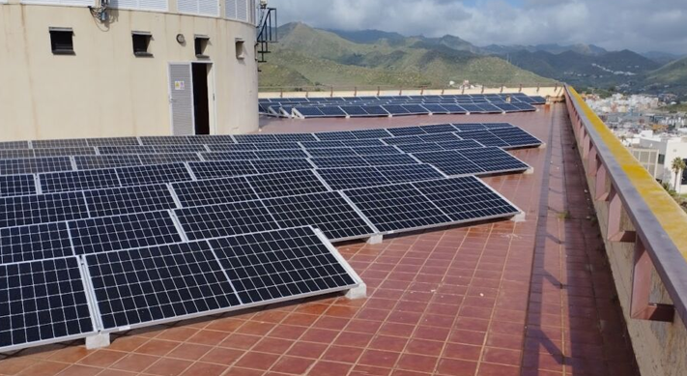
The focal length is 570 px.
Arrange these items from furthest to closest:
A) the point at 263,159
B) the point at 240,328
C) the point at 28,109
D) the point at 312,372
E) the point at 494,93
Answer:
the point at 494,93 → the point at 28,109 → the point at 263,159 → the point at 240,328 → the point at 312,372

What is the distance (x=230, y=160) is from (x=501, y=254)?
6.17m

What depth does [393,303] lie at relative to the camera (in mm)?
6181

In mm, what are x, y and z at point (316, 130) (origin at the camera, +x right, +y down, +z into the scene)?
(-1085, -2282, 22983)

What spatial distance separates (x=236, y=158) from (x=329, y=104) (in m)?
19.2

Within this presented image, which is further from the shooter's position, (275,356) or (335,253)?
(335,253)

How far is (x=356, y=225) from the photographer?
8.07 meters

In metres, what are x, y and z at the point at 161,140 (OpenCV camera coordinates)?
(-4.74, -1.23, 14.88)

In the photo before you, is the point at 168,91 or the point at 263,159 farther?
the point at 168,91

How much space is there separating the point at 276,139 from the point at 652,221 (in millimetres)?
12761

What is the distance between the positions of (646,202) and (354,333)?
2781mm

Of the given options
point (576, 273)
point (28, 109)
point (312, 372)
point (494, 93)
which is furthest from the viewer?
point (494, 93)

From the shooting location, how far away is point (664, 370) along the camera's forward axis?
355 cm

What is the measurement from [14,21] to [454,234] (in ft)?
43.5

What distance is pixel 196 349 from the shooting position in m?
5.20

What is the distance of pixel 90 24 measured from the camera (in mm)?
15731

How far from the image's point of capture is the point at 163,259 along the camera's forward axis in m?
5.97

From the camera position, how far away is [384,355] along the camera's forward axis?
5.06 m

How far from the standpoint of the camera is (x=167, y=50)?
17.1 meters

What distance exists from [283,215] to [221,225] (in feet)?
2.96

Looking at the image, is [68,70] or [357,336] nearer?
[357,336]

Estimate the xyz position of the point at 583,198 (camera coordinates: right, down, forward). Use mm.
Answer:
(4372, 194, 10587)

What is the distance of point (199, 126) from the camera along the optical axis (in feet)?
64.6
